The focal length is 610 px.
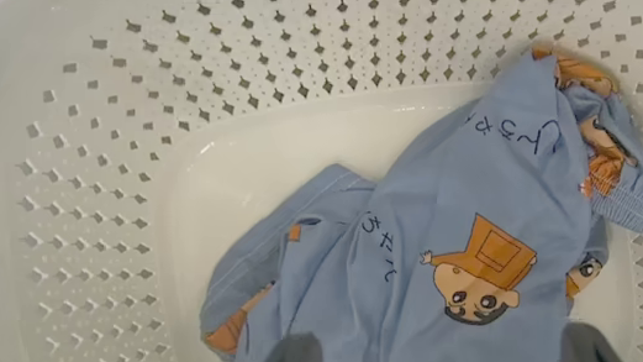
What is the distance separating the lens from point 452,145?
29.2cm

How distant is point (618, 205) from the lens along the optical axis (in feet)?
0.880

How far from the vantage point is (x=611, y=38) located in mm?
255

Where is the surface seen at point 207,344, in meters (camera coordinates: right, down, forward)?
(-0.054, 0.079, 0.302)

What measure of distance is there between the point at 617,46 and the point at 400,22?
0.321 ft

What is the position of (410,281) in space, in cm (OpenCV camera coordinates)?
(4.0, 4.7, 28.1)

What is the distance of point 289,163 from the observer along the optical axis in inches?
12.99

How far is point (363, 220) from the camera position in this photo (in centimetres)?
29.7

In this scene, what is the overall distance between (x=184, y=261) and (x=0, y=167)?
0.121 metres

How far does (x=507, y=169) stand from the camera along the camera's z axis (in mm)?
272

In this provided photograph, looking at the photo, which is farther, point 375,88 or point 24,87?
point 375,88

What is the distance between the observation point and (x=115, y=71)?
0.248 meters

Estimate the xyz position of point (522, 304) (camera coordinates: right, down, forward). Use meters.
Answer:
(0.092, 0.058, 0.270)

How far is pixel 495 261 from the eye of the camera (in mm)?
270

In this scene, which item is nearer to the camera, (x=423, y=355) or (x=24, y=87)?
(x=24, y=87)

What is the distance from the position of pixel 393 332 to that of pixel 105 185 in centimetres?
14.1

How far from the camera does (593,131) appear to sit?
0.894 feet

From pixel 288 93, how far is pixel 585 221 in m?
0.155

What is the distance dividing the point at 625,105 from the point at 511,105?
5.8 centimetres

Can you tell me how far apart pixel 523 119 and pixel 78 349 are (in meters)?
0.211

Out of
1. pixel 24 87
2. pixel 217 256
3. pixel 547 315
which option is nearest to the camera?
pixel 24 87

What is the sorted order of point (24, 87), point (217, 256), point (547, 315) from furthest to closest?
point (217, 256)
point (547, 315)
point (24, 87)

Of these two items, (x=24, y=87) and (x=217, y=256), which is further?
(x=217, y=256)
